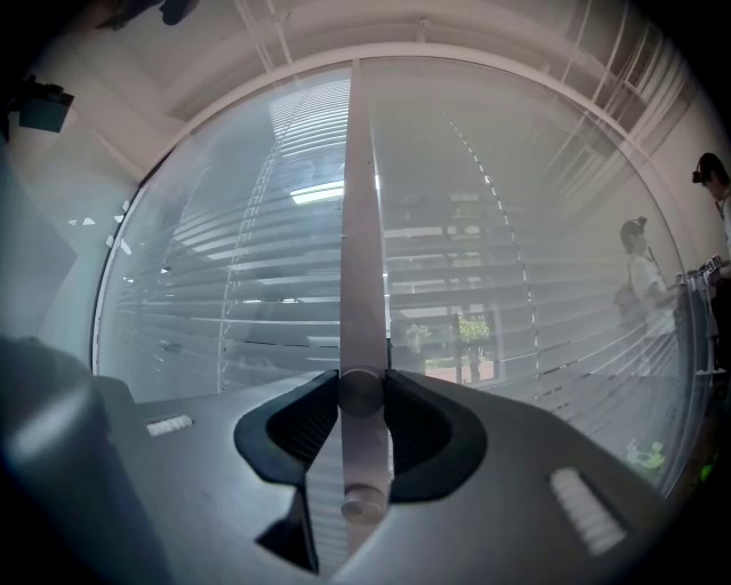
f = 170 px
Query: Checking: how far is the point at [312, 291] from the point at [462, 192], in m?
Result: 0.202 m
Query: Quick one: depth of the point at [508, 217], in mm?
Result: 156 mm
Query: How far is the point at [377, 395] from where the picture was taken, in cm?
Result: 9.7 cm
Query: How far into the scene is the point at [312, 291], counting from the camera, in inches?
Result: 6.4 in
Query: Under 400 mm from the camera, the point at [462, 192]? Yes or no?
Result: yes
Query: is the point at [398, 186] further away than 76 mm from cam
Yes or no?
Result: yes
